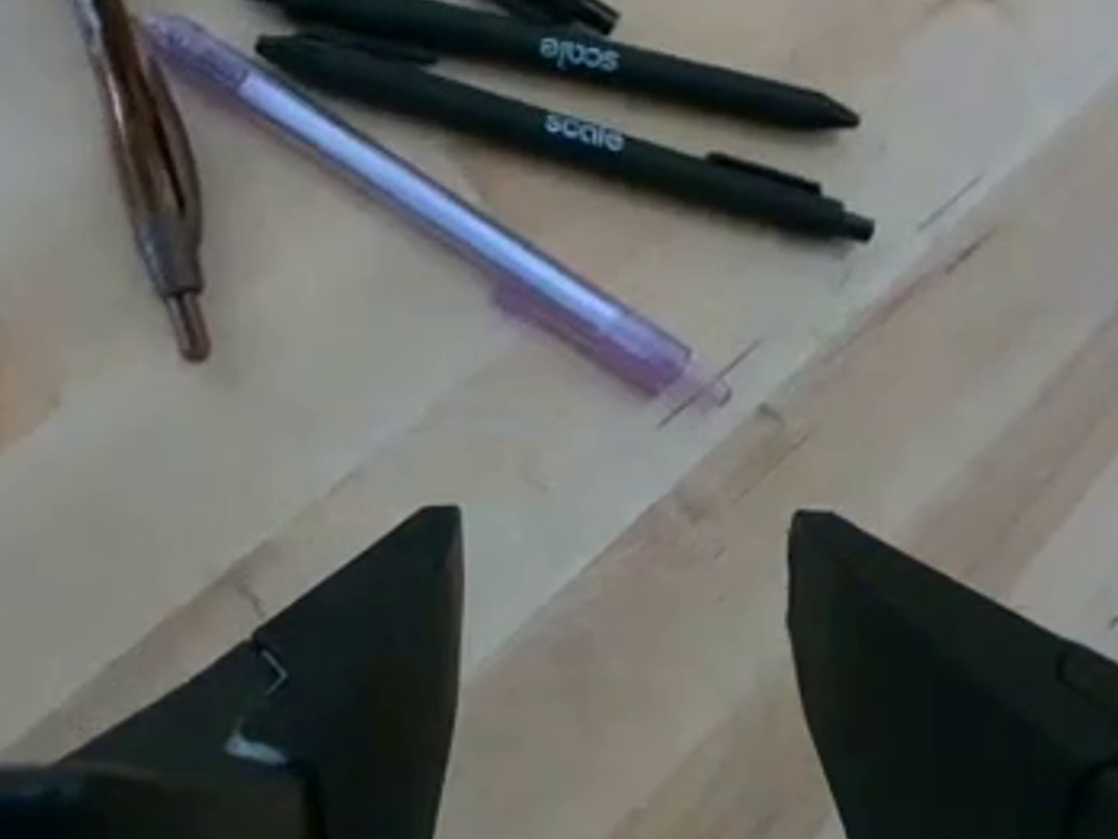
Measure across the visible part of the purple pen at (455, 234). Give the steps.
True size ~ 14.5 cm
Endpoints: (148, 34), (711, 402)
Size in pixels = sqrt((711 - 148)**2 + (402 - 34)**2) = 673 px
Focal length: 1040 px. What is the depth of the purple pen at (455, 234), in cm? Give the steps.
Distance from the camera = focal length * true size / size in pixels = 1040 * 14.5 / 673 = 22.4 cm
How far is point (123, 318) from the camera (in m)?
0.204
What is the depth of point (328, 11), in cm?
22.6
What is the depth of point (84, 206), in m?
0.206
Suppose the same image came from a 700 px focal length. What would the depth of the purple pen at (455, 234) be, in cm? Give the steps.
Distance from the camera = focal length * true size / size in pixels = 700 * 14.5 / 673 = 15.1 cm
